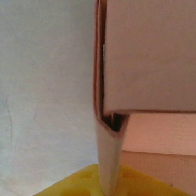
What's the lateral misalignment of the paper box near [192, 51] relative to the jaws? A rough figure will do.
2 centimeters to the right.
